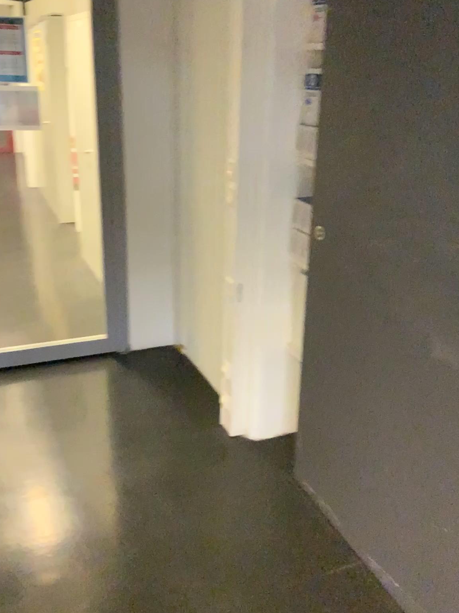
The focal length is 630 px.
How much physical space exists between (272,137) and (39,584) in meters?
1.75

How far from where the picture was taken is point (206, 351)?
10.8ft

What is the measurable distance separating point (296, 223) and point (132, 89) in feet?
4.24

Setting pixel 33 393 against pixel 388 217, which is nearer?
pixel 388 217

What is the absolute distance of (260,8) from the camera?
7.40ft

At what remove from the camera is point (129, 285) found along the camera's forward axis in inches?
142

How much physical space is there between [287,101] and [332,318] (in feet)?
2.79

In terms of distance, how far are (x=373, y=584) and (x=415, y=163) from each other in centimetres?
134

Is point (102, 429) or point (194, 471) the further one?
point (102, 429)

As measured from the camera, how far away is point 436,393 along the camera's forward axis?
1.70 meters

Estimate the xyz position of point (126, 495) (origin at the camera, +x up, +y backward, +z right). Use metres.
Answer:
(-0.73, -2.49, -0.40)

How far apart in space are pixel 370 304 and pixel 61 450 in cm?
155

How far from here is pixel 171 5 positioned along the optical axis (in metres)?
3.17

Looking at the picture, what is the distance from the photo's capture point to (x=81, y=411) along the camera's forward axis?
10.1ft

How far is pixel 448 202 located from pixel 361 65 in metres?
0.55

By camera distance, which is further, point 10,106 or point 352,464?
point 10,106

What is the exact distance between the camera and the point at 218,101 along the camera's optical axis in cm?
282

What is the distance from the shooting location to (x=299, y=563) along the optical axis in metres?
2.16

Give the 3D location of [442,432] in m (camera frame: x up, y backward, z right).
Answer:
(-0.34, -1.70, 0.57)

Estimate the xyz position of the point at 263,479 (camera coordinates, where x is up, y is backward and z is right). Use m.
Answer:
(-0.71, -2.60, 0.14)

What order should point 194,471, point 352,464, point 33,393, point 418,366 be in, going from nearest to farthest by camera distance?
point 418,366 < point 352,464 < point 194,471 < point 33,393

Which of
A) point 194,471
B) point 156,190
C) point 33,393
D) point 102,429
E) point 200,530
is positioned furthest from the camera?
point 156,190

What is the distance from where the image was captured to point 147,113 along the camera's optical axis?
330cm
